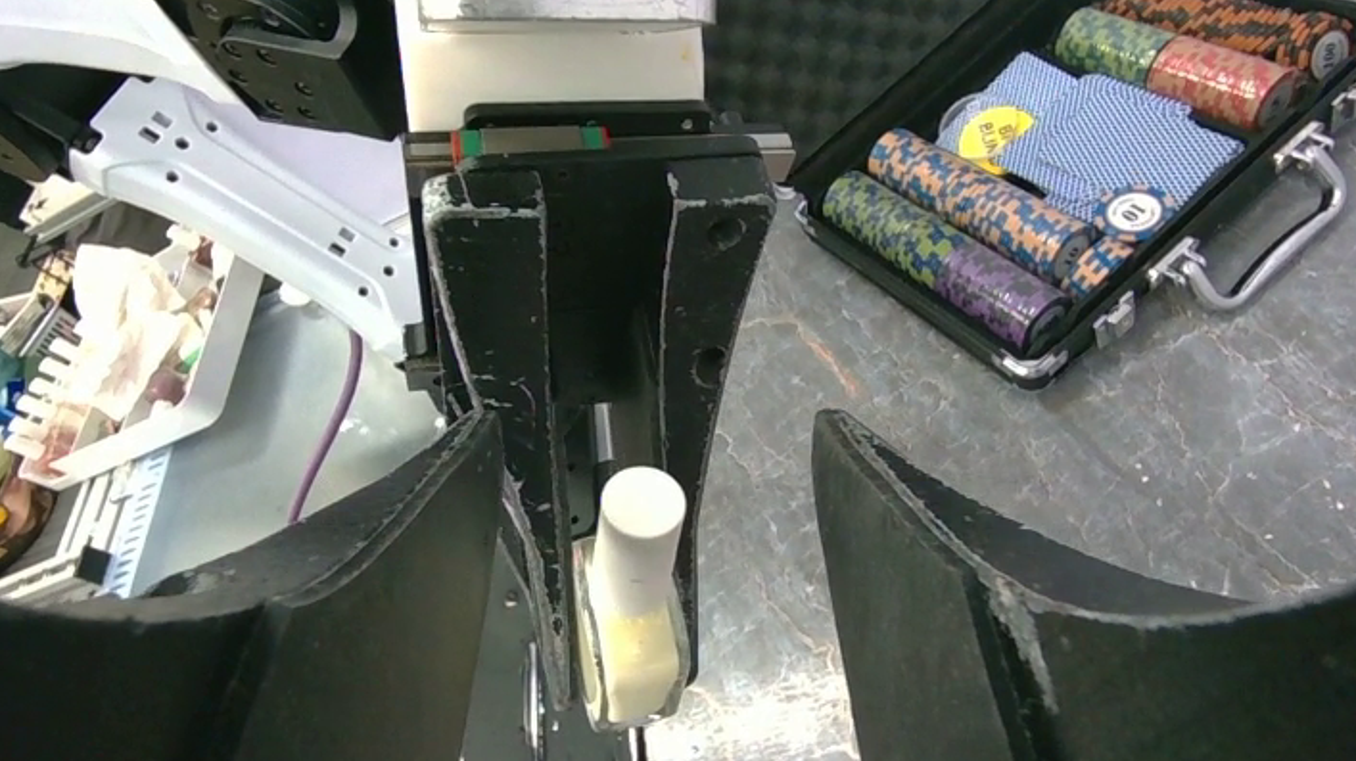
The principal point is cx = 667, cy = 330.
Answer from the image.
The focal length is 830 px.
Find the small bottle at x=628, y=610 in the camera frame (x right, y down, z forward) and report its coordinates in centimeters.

(-0.8, 5.6, 16.5)

